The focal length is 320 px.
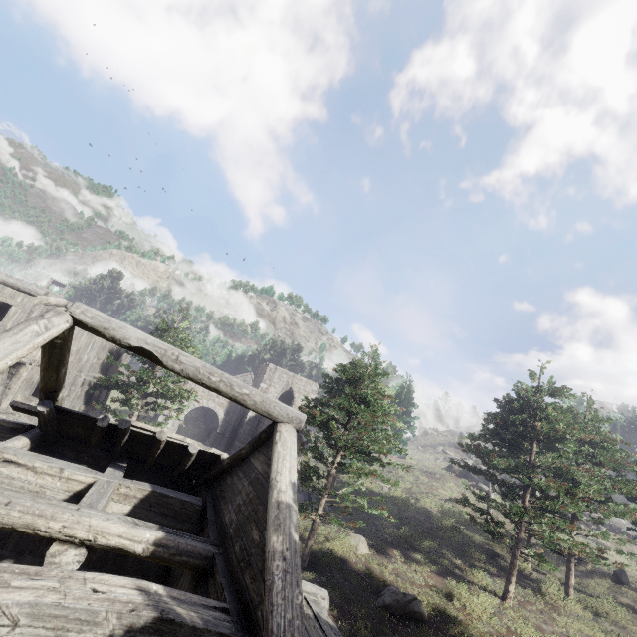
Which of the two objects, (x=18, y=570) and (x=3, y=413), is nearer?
(x=18, y=570)

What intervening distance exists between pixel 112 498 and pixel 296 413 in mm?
4511

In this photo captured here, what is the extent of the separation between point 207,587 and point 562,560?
99.6ft

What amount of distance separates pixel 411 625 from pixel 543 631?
7510 mm

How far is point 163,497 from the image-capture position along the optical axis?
7441mm

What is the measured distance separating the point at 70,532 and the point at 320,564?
1183 cm

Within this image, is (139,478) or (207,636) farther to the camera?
(139,478)

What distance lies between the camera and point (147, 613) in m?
3.66

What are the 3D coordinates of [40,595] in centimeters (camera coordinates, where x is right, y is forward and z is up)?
(-296, 339, -295)

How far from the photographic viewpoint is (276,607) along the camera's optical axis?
140 inches

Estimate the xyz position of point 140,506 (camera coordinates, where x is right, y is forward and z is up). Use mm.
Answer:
(-4053, 7266, -4280)

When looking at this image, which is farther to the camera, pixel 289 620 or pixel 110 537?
pixel 110 537

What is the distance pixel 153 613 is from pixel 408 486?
3377cm

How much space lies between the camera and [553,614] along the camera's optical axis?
15812 millimetres

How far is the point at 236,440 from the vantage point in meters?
30.4

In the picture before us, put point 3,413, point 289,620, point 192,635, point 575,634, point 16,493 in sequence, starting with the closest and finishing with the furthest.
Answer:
point 289,620, point 192,635, point 16,493, point 3,413, point 575,634

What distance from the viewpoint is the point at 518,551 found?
16.2 m

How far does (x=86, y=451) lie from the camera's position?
8.98m

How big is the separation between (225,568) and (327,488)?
8147 mm

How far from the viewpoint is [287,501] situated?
16.3 ft

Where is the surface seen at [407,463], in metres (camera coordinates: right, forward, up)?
(13.71, 49.03, -22.29)

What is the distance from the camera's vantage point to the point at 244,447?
7.65 meters

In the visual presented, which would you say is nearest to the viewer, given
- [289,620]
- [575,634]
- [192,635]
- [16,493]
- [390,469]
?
[289,620]
